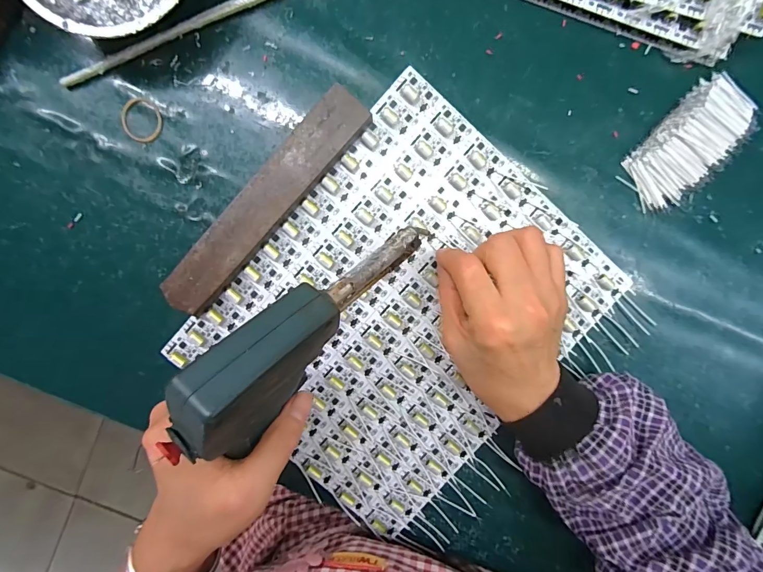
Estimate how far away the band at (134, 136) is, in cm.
27.5
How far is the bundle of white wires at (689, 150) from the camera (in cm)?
28.1
